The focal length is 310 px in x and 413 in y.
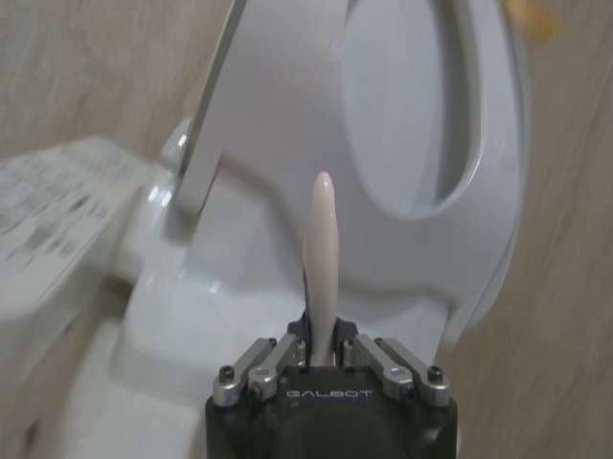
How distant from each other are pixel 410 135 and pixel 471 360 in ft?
1.633

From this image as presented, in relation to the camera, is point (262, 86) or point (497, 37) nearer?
point (262, 86)

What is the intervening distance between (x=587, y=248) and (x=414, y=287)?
446 mm

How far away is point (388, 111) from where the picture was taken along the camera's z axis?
0.399m

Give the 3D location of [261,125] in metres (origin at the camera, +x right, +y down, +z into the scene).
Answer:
(-0.042, -0.075, 0.281)

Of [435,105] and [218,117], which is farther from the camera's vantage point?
[435,105]

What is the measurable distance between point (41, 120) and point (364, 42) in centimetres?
50.3

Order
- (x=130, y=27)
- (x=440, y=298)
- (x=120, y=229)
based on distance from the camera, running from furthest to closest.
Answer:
(x=130, y=27)
(x=440, y=298)
(x=120, y=229)

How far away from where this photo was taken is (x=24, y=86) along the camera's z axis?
0.476m

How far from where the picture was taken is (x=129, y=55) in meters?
0.537

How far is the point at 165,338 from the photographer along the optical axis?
25.0 cm

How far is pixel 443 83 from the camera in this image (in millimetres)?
435

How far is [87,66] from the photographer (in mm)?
513

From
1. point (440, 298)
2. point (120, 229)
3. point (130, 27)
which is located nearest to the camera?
point (120, 229)

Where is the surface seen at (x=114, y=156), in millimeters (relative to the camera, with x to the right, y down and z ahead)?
(-210, -65, 335)

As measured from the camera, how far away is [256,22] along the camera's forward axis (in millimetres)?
262

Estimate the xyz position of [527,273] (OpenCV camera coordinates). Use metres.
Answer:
(0.468, 0.061, 0.661)

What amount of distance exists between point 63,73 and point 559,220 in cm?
94.0

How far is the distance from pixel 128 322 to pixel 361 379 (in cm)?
19.9

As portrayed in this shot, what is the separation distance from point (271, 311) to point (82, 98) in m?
0.452

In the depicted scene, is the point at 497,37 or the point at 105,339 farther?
the point at 497,37

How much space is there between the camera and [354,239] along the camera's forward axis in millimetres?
333

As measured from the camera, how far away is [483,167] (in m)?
0.381
